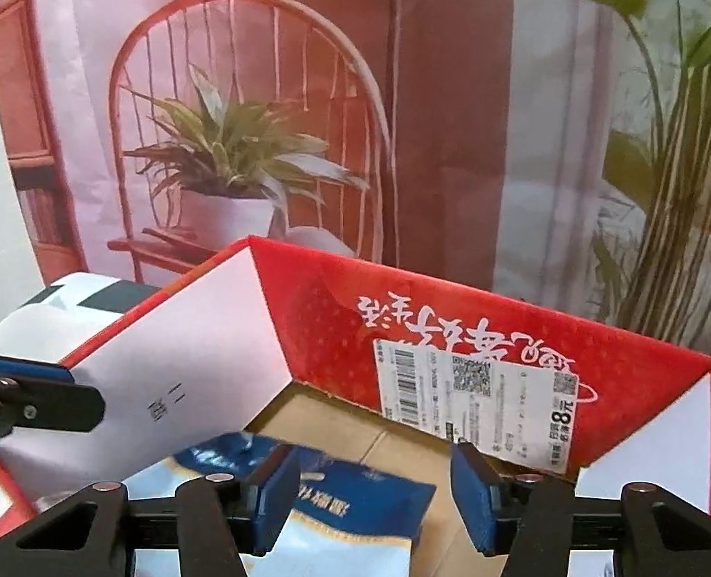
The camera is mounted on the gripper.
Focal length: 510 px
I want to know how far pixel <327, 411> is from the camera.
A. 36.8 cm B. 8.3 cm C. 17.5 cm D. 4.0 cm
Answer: A.
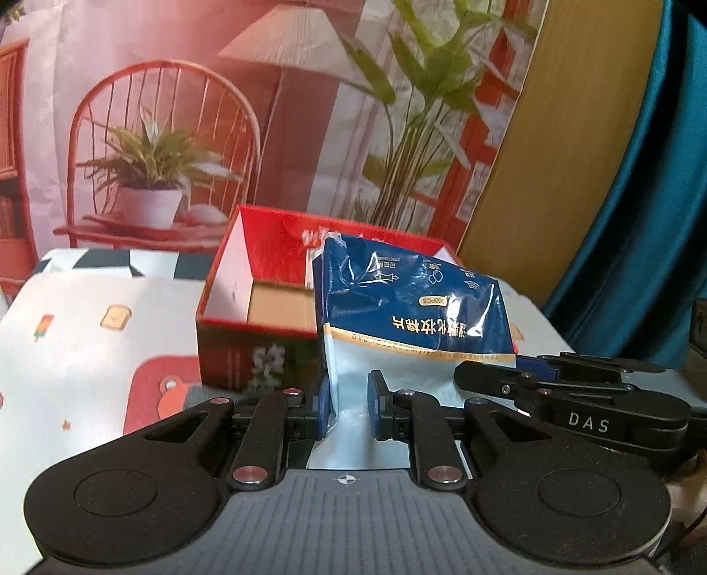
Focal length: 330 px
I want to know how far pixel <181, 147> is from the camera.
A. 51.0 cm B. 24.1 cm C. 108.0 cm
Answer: A.
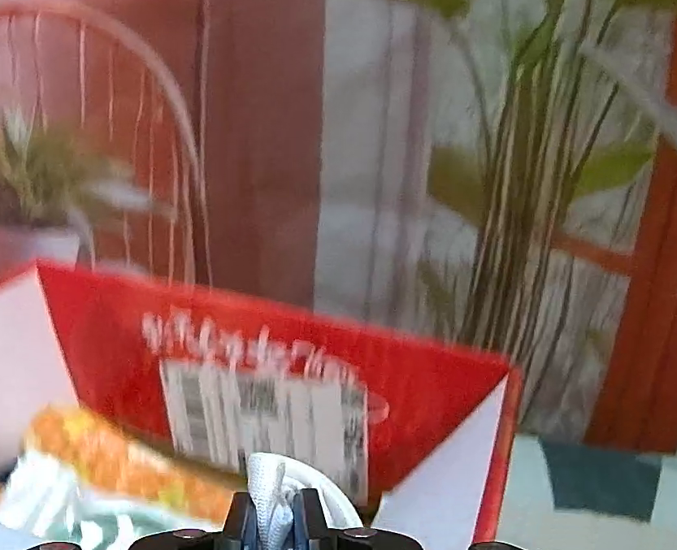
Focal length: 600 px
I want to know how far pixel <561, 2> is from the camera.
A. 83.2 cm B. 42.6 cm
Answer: B.
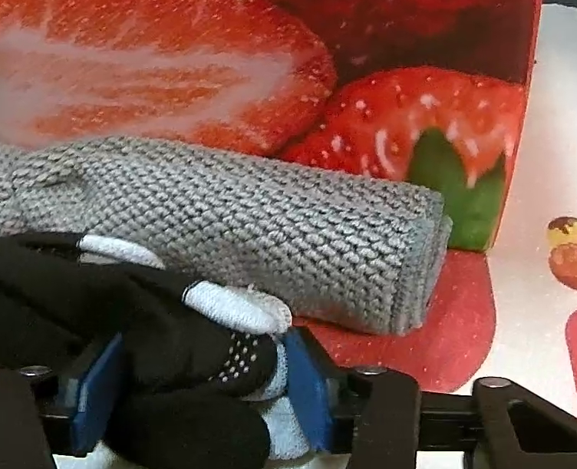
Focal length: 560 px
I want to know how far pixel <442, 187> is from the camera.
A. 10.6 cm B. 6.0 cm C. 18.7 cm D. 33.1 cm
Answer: C.
